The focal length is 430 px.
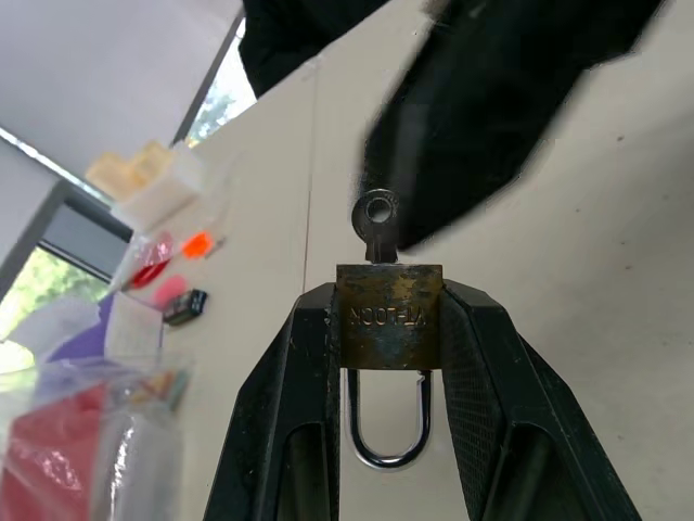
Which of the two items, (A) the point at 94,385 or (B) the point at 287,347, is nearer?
(B) the point at 287,347

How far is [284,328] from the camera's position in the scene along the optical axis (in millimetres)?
76

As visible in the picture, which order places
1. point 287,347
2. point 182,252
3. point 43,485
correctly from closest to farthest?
point 287,347 < point 43,485 < point 182,252

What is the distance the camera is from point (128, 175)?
2.146ft

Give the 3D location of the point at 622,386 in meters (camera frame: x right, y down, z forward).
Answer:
(0.107, 0.048, 0.164)

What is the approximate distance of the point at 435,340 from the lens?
93mm

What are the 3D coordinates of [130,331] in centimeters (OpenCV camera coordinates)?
(-20.4, 6.5, 40.0)

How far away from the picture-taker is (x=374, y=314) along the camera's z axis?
0.094 metres

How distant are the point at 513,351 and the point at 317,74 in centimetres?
60.1

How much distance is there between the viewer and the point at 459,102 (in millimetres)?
80

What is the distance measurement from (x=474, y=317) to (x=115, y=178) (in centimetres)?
71.3

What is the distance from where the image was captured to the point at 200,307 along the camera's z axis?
412 millimetres

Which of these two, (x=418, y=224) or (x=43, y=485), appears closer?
(x=418, y=224)

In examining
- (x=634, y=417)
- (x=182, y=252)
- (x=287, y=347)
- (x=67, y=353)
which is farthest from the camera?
(x=182, y=252)

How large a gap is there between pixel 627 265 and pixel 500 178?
0.135 meters

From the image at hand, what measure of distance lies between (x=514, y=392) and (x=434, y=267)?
1.47 inches

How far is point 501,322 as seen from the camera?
0.073m

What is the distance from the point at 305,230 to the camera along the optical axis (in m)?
0.378

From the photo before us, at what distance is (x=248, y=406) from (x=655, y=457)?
0.508ft

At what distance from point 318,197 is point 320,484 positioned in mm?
346

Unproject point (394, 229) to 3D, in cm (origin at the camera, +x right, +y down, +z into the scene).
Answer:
(1.1, -0.8, 10.0)

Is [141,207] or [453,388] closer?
[453,388]

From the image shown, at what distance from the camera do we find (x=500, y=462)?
6.1cm
